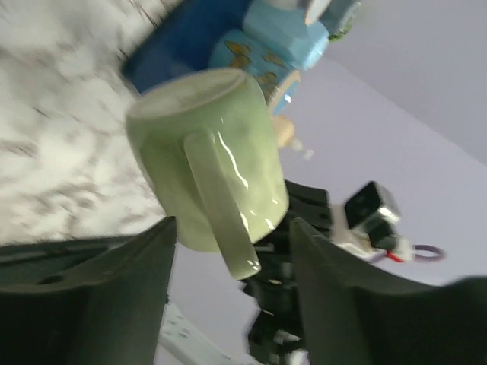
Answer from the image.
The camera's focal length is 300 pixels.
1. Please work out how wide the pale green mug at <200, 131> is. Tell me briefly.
Close to 2.9 in.
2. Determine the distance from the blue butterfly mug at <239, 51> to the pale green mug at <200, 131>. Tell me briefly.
12.1 in
